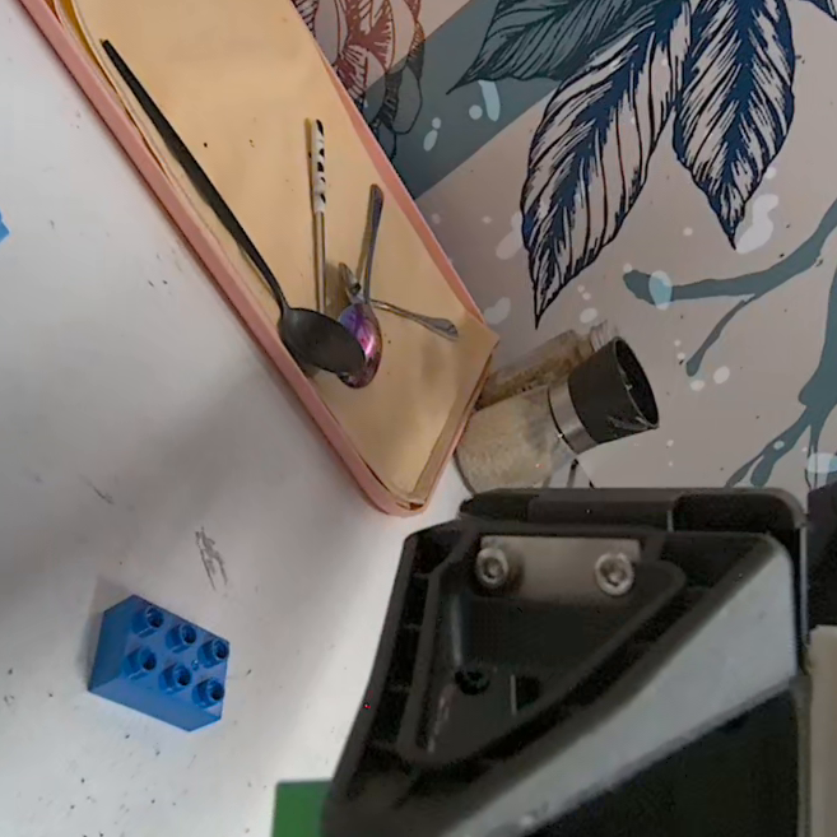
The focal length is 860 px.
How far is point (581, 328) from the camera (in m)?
0.73
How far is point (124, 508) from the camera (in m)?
0.36
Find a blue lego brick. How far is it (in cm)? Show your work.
Location: (156, 658)
Edge pixels: (99, 637), (224, 689)
Apparent span = √((224 − 99)² + (689 − 637)²) = 135 px
Real span ≈ 5.0 cm
Distance = focal length × real span / apparent span = 860 × 5.0 / 135 = 31.9 cm
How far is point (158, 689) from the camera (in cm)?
31.6
